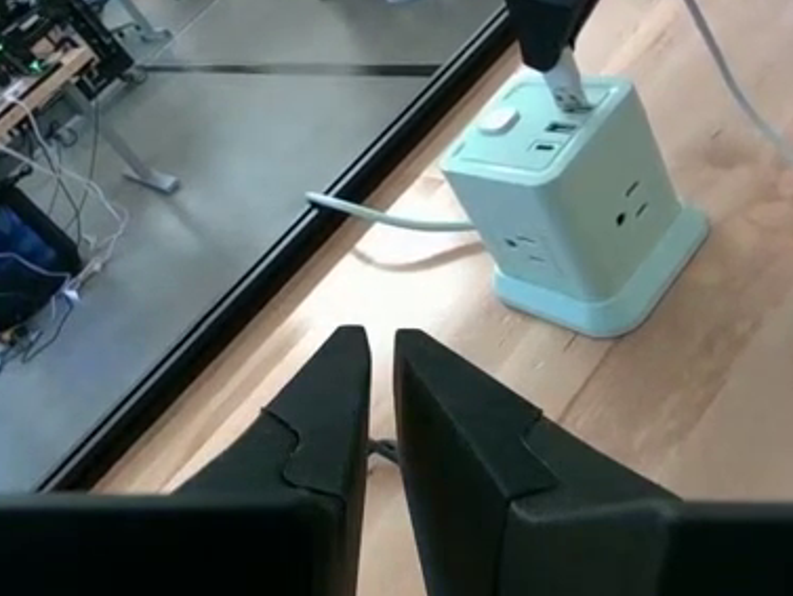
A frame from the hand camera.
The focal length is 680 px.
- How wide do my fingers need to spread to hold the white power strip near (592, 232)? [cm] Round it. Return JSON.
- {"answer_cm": 8}
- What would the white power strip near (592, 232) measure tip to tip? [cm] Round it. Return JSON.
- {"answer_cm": 12}
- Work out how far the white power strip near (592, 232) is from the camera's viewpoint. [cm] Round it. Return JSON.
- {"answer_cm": 27}
